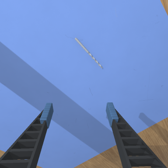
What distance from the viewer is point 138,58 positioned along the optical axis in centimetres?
17.1

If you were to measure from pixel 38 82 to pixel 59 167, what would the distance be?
279 mm

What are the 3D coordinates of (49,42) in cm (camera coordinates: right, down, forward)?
(-4.9, -5.8, 15.8)

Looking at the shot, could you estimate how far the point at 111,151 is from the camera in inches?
11.45

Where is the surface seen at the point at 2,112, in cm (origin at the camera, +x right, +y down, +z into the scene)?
(-15.7, 5.6, 22.0)

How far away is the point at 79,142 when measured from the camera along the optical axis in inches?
10.61

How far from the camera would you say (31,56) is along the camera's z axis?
16.8 centimetres

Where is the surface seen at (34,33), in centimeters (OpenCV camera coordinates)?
(-6.6, -6.8, 15.3)

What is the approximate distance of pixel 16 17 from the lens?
0.470 feet

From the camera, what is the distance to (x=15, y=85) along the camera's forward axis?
192mm

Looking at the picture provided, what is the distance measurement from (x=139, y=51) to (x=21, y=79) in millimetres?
191

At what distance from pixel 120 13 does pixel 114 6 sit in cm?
1.1

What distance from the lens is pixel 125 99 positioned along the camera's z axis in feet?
0.684

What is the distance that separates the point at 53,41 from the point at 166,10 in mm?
151

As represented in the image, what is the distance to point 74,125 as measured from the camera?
24.0cm

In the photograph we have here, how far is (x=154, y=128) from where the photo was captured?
0.819ft
